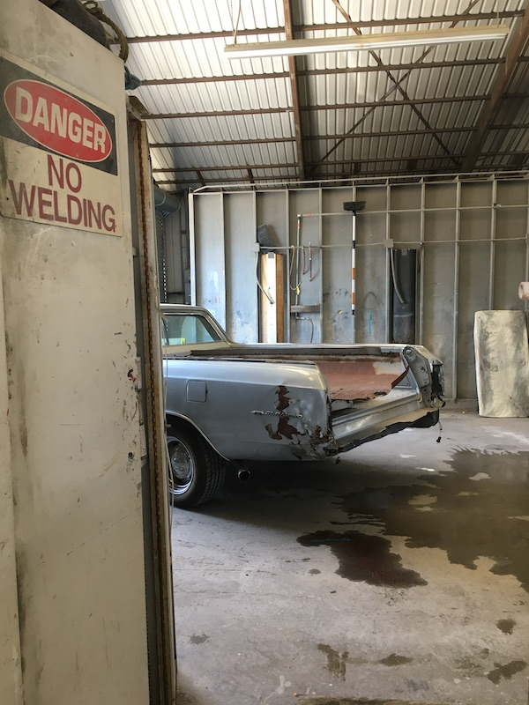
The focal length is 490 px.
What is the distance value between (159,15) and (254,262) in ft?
12.4

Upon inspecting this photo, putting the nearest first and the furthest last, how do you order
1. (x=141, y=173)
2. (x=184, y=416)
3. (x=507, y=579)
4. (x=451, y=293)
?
1. (x=141, y=173)
2. (x=507, y=579)
3. (x=184, y=416)
4. (x=451, y=293)

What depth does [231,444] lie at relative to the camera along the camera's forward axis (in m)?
3.44

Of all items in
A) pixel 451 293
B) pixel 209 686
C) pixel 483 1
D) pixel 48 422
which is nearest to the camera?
pixel 48 422

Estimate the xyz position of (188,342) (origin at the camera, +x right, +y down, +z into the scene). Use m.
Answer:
(-0.82, -0.11, 5.32)

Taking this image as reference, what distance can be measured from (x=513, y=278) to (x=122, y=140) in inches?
321

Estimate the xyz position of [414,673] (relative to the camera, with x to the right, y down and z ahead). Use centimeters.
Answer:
(64, 136, 210)

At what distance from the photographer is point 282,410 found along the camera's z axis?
319cm

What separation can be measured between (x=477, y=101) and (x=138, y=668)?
29.8ft

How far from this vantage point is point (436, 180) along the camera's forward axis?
962cm

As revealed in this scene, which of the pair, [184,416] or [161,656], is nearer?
[161,656]

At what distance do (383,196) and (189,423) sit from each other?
625 cm

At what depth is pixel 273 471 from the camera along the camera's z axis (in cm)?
488

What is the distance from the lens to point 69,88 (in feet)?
4.25

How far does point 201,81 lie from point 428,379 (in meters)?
5.99

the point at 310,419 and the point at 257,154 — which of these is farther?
the point at 257,154

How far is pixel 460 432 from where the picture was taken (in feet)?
21.6

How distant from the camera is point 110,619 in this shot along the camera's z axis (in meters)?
1.45

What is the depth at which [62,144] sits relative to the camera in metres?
1.28

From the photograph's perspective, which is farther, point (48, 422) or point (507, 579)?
point (507, 579)

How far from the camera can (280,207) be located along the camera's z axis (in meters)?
8.66

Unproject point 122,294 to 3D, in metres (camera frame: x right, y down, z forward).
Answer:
(-0.44, -0.18, 1.53)

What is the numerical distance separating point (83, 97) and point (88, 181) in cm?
22
